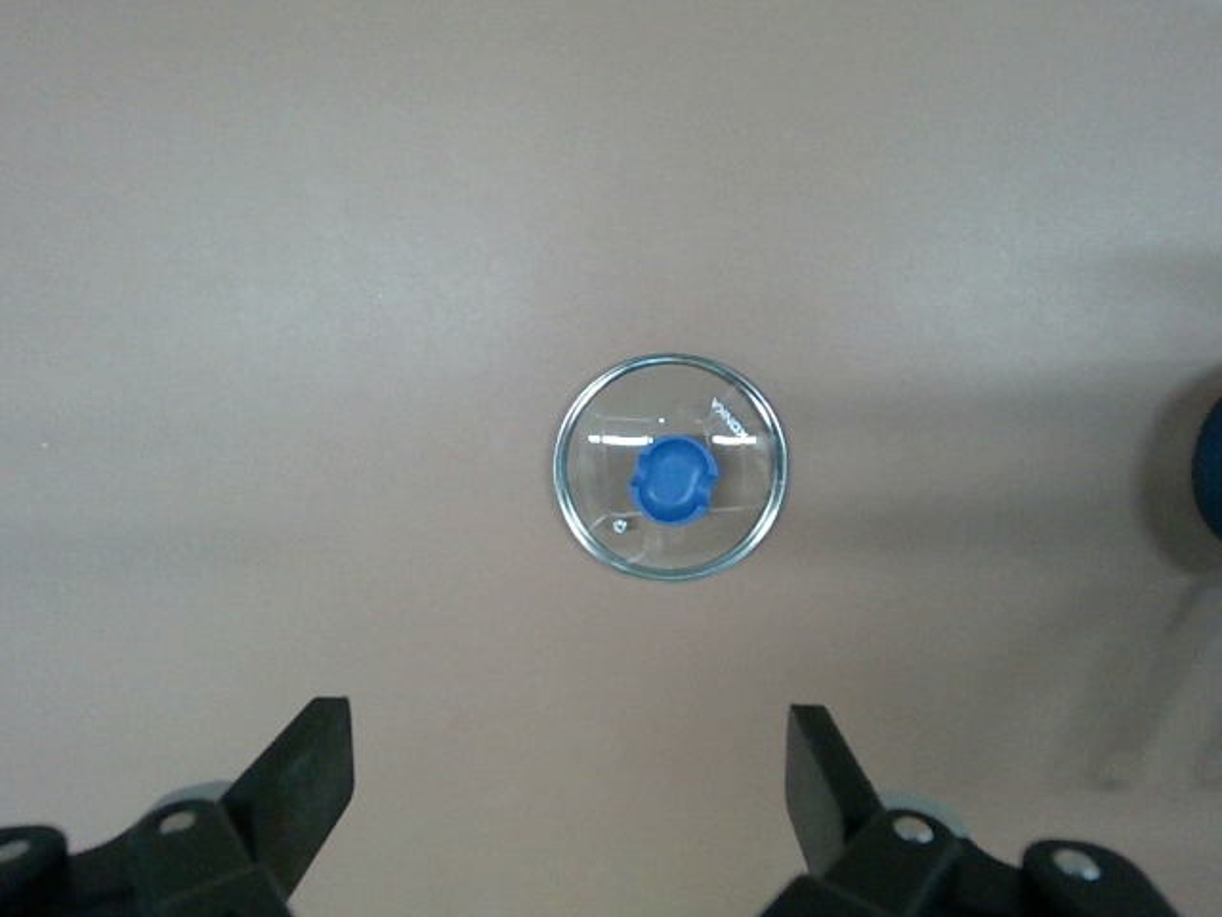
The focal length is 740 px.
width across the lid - 17 centimetres.
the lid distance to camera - 50 centimetres.
